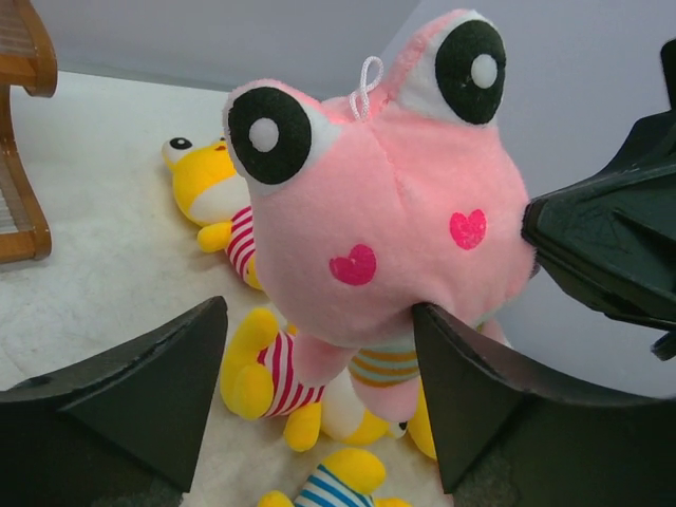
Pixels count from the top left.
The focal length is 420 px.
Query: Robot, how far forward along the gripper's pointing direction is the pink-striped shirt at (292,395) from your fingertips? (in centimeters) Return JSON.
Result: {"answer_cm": 4.8}
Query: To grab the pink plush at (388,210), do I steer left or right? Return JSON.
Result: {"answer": "right"}
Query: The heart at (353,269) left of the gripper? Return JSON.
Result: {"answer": false}
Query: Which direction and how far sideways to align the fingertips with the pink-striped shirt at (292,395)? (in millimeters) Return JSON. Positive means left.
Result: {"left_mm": 32}
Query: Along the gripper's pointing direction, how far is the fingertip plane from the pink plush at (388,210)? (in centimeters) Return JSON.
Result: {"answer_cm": 0.8}
